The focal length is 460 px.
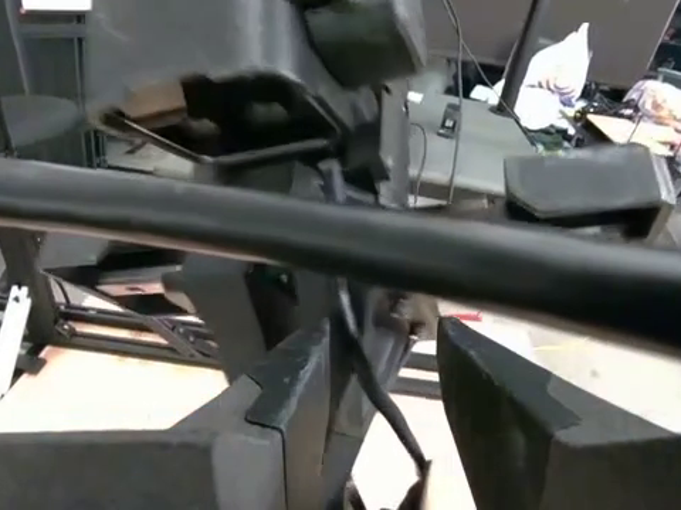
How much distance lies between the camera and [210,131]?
108 millimetres

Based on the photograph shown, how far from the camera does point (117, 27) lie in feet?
0.268

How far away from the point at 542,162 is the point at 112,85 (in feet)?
0.293

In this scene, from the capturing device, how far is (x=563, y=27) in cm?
291.2

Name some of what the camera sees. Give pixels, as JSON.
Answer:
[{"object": "thin black cord", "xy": [366, 366]}]

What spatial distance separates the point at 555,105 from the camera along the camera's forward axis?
2.688 meters

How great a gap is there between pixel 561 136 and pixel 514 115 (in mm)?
1785

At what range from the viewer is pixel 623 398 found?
72.14 inches

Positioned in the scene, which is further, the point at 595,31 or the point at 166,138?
the point at 595,31

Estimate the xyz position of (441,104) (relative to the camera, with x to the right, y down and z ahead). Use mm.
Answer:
(267, -397, 1202)

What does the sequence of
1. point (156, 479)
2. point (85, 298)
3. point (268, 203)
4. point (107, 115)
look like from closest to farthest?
point (156, 479), point (268, 203), point (107, 115), point (85, 298)

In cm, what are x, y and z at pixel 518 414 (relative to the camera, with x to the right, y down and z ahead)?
(2.6, 2.3, 6.6)

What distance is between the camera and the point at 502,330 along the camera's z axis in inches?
32.46

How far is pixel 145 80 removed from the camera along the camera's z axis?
8.1cm

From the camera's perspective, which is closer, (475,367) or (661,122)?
(475,367)

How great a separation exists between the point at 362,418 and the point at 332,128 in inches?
3.00

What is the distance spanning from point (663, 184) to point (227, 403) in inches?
3.69

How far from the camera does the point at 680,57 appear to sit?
2980 millimetres
